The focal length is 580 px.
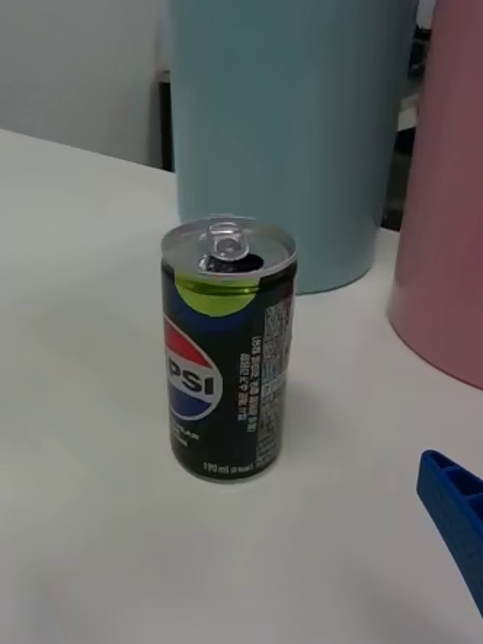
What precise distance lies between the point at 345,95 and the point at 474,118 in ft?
0.28

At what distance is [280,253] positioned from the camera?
0.22 m

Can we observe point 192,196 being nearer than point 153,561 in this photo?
No

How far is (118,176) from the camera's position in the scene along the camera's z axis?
0.59 metres

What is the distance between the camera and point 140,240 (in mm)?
462

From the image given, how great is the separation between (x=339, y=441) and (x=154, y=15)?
5.817 ft

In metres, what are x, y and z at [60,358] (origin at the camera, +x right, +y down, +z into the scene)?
(-0.104, 0.021, 0.323)

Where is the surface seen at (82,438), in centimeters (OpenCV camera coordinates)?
(-7.6, 5.6, 27.1)

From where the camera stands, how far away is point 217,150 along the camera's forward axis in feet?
1.15

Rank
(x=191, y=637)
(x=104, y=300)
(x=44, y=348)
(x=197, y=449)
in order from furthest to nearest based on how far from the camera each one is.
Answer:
(x=104, y=300)
(x=44, y=348)
(x=197, y=449)
(x=191, y=637)

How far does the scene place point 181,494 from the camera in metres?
0.24

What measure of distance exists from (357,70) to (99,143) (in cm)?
151.7

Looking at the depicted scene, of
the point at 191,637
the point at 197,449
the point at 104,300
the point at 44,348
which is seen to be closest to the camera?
the point at 191,637

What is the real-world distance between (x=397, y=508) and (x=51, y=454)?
6.11 inches

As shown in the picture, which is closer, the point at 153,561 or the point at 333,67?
the point at 153,561

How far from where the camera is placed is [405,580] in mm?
215

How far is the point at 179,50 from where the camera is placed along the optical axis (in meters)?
0.34

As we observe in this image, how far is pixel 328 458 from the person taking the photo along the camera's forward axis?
266 millimetres

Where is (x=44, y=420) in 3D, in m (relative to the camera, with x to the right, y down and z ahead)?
(-0.099, 0.049, 0.281)

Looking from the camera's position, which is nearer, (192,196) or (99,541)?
(99,541)

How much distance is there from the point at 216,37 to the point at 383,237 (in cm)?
22.6

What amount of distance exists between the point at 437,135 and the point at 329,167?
0.243 feet

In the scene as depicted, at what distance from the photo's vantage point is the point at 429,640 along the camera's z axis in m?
0.20
